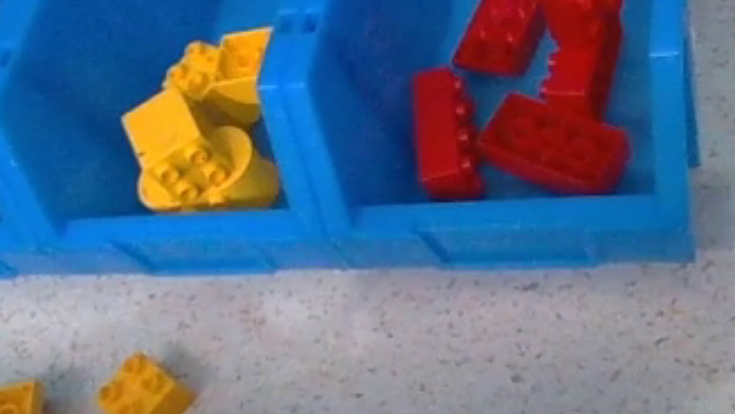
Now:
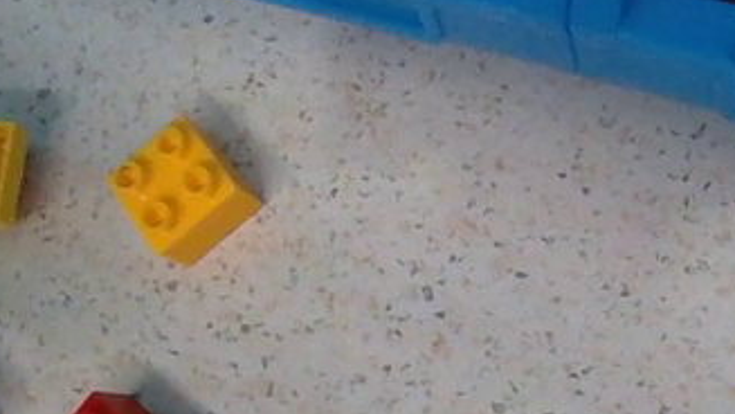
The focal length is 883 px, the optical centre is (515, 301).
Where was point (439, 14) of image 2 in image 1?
[266, 254]
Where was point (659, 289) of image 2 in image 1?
[443, 380]
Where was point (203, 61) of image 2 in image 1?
[151, 322]
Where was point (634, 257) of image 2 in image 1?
[425, 366]
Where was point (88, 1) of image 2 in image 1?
[77, 304]
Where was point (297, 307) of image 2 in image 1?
out of view
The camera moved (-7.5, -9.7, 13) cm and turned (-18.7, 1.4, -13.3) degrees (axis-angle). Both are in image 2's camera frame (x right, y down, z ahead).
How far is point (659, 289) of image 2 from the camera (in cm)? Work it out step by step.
In image 1: (443, 380)
Lens distortion: small
Corrected for the turn = (443, 380) rotated by (18.7, -1.4, 13.3) degrees = (436, 68)
Shift in x = 436 - 659 = -223 px
Pixels from centre = 436 - 515 = -79 px
Depth = (focal length * move right - pixels from centre * move ahead) / shift = (883 * (-7.5) - (-79) * 13) / (-223) = (-6622.5 - (-1027)) / (-223) = -5595.5 / (-223) = 25.1 cm
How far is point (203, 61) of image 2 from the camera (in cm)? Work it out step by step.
In image 1: (151, 322)
Lens distortion: small
Corrected for the turn = (151, 322) rotated by (18.7, -1.4, 13.3) degrees = (142, -70)
Shift in y = -70 - 61 = -131 px
Pixels from centre = -70 - 301 = -371 px
Depth = (focal length * move down - pixels from centre * move ahead) / shift = (883 * (-9.7) - (-371) * 13) / (-131) = (-8565.1 - (-4823)) / (-131) = -3742.1 / (-131) = 28.6 cm
